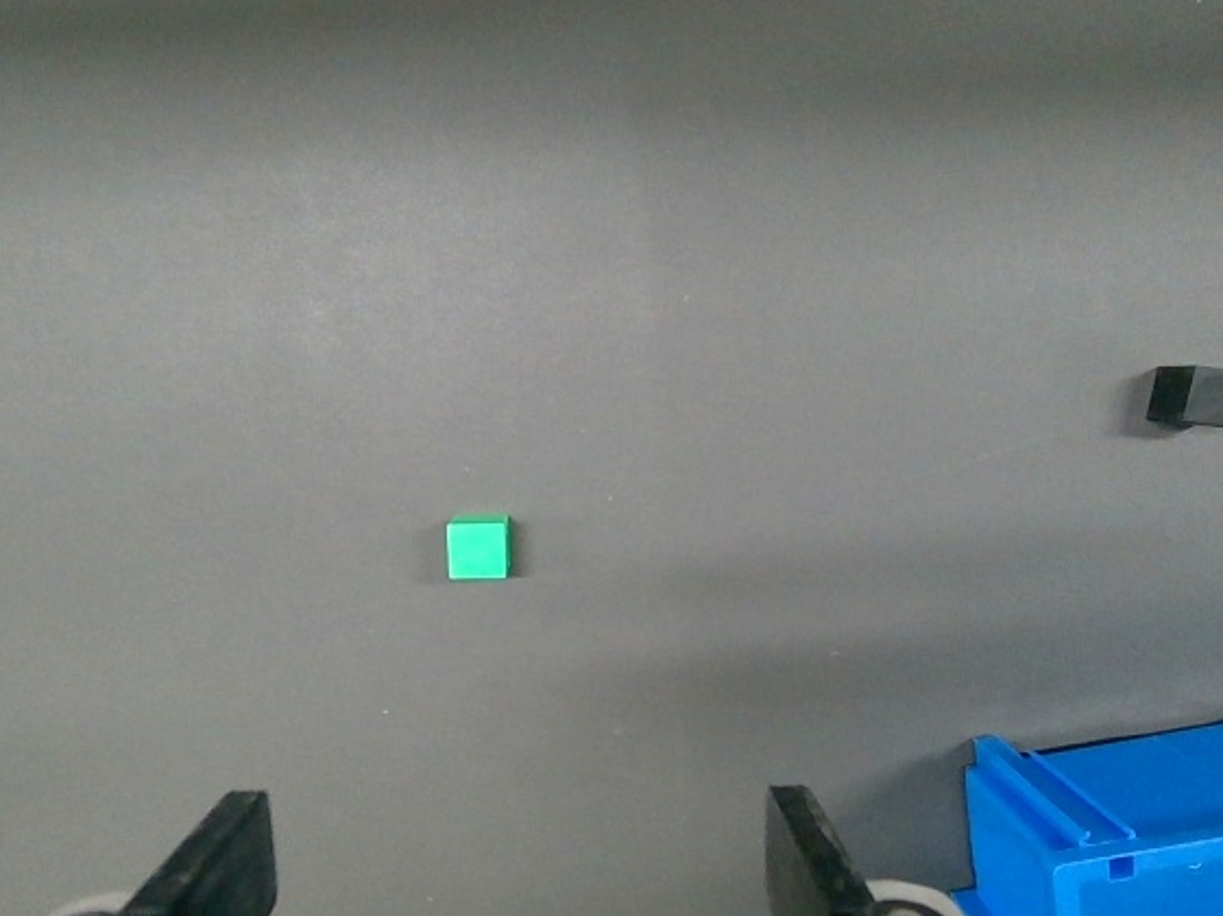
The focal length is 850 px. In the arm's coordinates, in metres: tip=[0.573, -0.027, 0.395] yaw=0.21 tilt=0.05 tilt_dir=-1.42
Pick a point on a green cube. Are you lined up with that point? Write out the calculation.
Green cube: at (478, 537)
Going straight down, the gripper lands at: (562, 537)
Offset right in the picture: about -0.053 m
Offset up in the picture: about 0.004 m
Picture right, in the arm's axes = (cos(yaw), sin(yaw)) = (cos(0.21), sin(0.21)) = (0.978, 0.208)
Picture up, in the arm's axes = (-sin(yaw), cos(yaw)) = (-0.208, 0.978)
Move = offset right * picture right + offset up * picture up = -0.053 * (0.978, 0.208) + 0.004 * (-0.208, 0.978) = (-0.053, -0.007) m
New position = tip + move = (0.573, -0.027) + (-0.053, -0.007) = (0.520, -0.034) m
Length of the move = sqrt((-0.053)^2 + (-0.007)^2) = 0.053 m
Lined up (within 0.02 m)? 0.053 >= 0.02, so no
